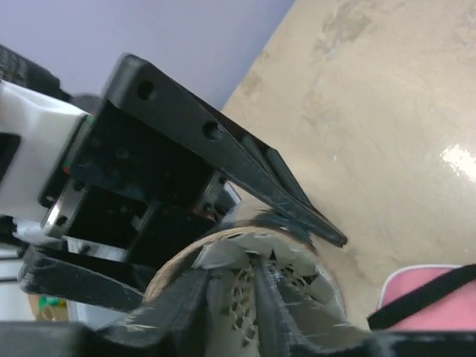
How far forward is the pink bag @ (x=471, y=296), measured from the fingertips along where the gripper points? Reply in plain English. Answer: Looking down the gripper's axis, the fingertips are behind the pink bag @ (x=471, y=296) by 5.6 cm.
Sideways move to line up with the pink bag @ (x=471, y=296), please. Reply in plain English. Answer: Measured sideways from the fingers, the position of the pink bag @ (x=471, y=296) is 19.8 cm right.
